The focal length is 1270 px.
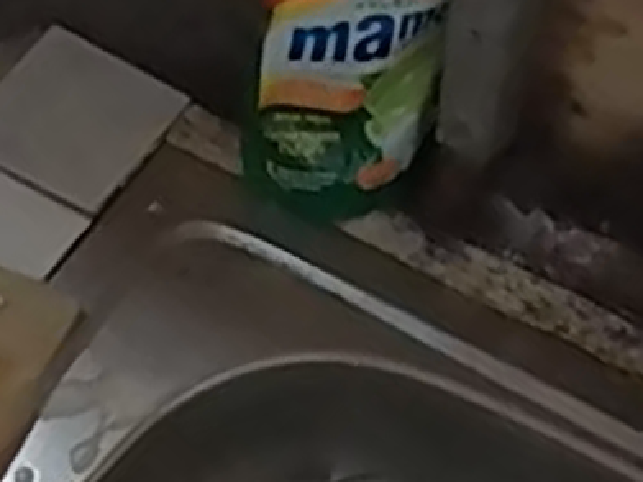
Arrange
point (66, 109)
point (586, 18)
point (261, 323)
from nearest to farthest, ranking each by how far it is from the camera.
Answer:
point (586, 18) → point (261, 323) → point (66, 109)

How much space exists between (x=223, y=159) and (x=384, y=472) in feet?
0.610

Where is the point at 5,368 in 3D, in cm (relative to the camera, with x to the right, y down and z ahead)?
(-14.6, 5.9, 58.0)

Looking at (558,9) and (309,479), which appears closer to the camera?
(558,9)

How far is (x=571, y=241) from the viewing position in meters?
0.672

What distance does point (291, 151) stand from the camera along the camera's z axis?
62.9cm

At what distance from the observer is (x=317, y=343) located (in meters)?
0.621

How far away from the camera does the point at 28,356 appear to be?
1.931ft

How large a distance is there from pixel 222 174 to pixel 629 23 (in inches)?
8.88

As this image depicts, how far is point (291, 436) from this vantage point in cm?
64.6

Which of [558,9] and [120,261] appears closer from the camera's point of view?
[558,9]

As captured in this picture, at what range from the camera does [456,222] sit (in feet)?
2.180

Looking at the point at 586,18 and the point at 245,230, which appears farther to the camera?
the point at 245,230

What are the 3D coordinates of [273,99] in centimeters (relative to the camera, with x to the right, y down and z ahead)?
(-2.3, -6.7, 60.2)

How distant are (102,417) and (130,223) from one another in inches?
4.25

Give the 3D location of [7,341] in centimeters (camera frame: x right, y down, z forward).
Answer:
(-14.7, 4.7, 58.8)

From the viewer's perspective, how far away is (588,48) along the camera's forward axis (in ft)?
1.886

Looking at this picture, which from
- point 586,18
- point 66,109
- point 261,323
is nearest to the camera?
point 586,18

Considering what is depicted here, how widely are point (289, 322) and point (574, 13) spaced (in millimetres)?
199

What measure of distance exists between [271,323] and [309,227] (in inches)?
2.30

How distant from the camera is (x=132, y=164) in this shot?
66.9cm

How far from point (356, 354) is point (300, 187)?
9.1cm

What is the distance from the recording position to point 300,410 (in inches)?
25.09
